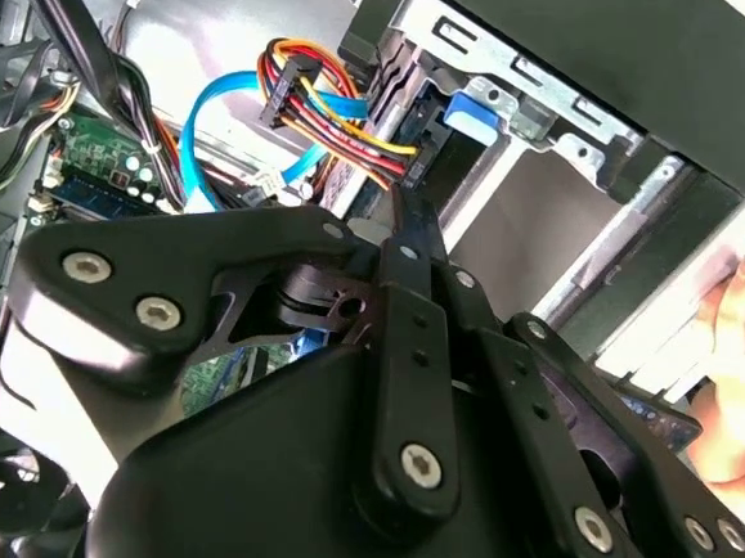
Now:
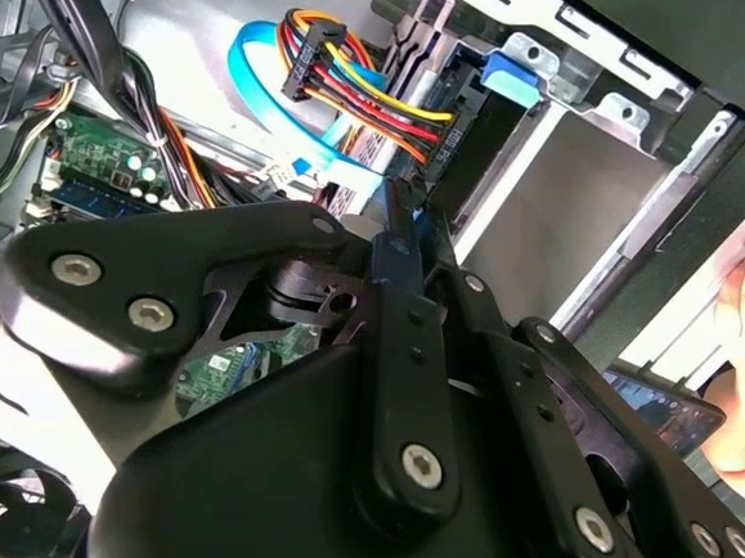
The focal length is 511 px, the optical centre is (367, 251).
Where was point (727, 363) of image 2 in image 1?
[705, 377]
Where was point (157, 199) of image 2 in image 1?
[153, 199]
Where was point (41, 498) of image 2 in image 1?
[36, 475]
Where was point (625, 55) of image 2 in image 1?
[577, 103]
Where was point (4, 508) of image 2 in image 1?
[1, 483]
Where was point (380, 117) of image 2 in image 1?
[349, 149]
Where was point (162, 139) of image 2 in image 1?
[156, 147]
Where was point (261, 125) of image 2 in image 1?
[256, 132]
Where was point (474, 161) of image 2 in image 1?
[439, 190]
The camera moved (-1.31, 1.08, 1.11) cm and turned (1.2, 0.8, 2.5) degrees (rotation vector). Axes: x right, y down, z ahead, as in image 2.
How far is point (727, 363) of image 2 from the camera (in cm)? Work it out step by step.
In image 1: (705, 377)
Lens distortion: small
Corrected for the turn = (705, 377) rotated by (-1.2, -0.8, -2.5) degrees = (702, 373)
Parallax in x = 702 − 727 = -25 px
Pixels from centre = 702 − 367 = 335 px
Depth = (focal length × move right − pixels from centre × move ahead) ÷ parallax = (511 × (-1.31) − 335 × 1.11) ÷ (-25) = (-669.41 − 371.85) ÷ (-25) = -1041.26 ÷ (-25) = 41.7 cm
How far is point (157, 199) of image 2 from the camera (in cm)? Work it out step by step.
In image 1: (153, 199)
Lens distortion: small
Corrected for the turn = (153, 199) rotated by (-1.2, -0.8, -2.5) degrees = (143, 219)
Parallax in y = 219 − 199 = 20 px
Pixels from centre = 219 − 251 = -32 px
Depth = (focal length × move down − pixels from centre × move ahead) ÷ parallax = (511 × 1.08 − (-32) × 1.11) ÷ 20 = (551.88 − (-35.52)) ÷ 20 = 587.4 ÷ 20 = 29.4 cm
